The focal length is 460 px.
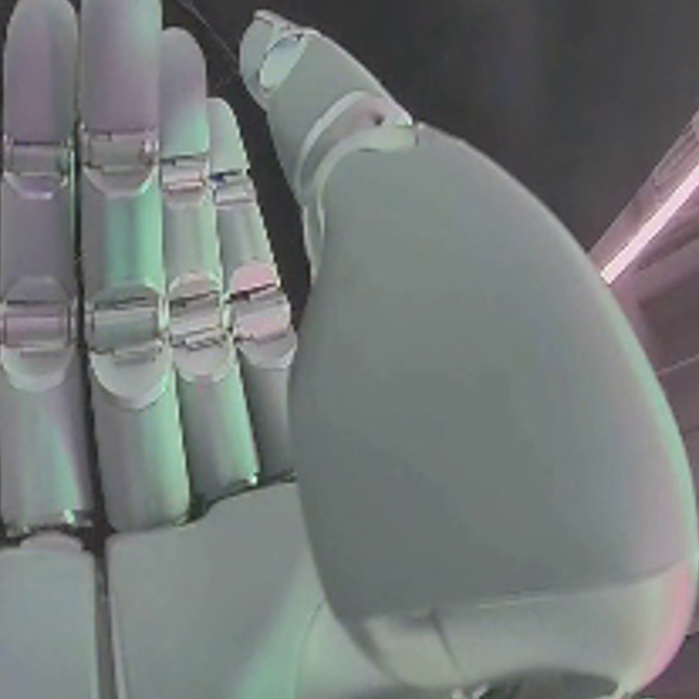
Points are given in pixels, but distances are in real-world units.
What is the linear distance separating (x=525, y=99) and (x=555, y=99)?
0.08 metres

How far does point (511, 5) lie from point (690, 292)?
2278 millimetres

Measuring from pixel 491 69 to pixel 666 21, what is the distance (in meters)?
0.45

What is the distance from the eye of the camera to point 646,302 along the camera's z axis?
2.53 metres

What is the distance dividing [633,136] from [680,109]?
14.5 cm

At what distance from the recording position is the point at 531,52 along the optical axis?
2.928 ft

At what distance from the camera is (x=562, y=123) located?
3.221 ft

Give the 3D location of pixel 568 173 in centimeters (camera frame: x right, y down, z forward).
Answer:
(57.3, -34.0, 106.0)

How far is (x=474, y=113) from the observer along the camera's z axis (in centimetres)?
101.0

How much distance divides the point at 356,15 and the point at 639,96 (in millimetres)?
719

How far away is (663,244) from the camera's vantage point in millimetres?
2546

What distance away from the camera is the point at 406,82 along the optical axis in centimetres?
99.0

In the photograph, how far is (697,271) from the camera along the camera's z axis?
2.31m

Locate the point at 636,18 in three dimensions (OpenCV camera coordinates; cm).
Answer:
(67.2, -56.5, 79.5)

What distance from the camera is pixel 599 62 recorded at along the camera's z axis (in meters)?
0.87

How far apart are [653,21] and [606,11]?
0.13 m

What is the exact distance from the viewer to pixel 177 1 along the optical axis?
87.0cm

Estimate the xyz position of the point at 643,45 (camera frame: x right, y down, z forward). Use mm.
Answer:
(704, -529, 830)
